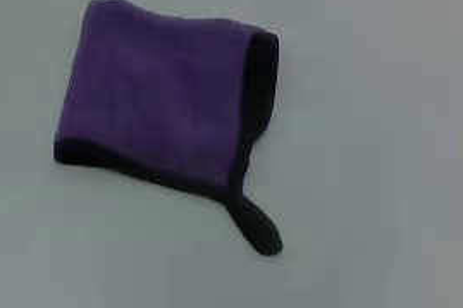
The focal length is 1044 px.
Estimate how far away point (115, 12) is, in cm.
61.9
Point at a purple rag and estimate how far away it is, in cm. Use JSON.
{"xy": [160, 97], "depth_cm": 58.6}
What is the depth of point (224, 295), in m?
0.543
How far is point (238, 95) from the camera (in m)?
0.586
